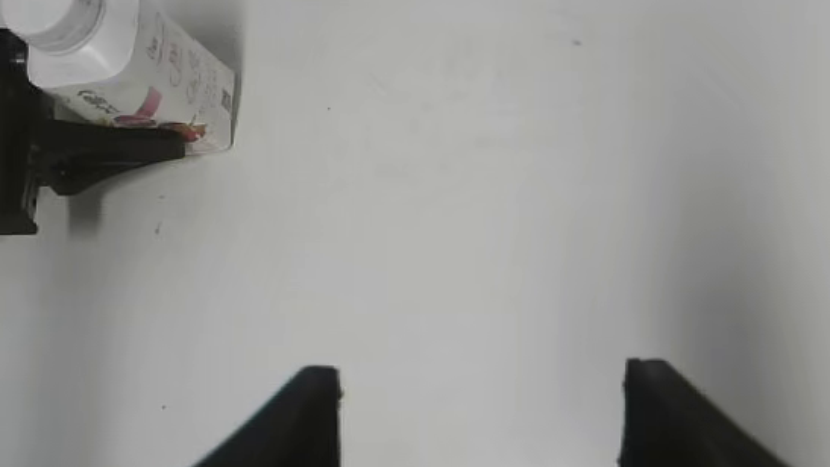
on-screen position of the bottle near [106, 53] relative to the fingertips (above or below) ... above
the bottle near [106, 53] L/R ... left
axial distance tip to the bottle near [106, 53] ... 266 mm
